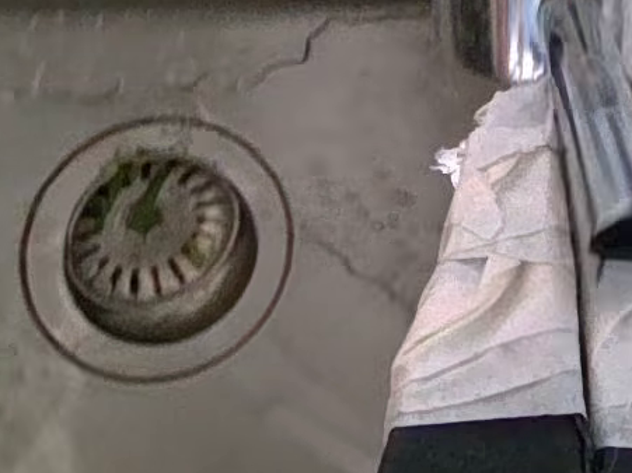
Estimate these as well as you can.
Let me know the depth of pixel <97, 433>. 0.427 m
Using depth, how far is the chrome lever at <610, 150> from pixel <564, 59>? 0.026 m
Say the depth of the chrome lever at <610, 150>. 0.113 m
pixel <51, 10> vs pixel <558, 349>, which is further away Pixel <51, 10>
How far away does pixel <530, 171> sit from the point where this was shot? 0.118 m
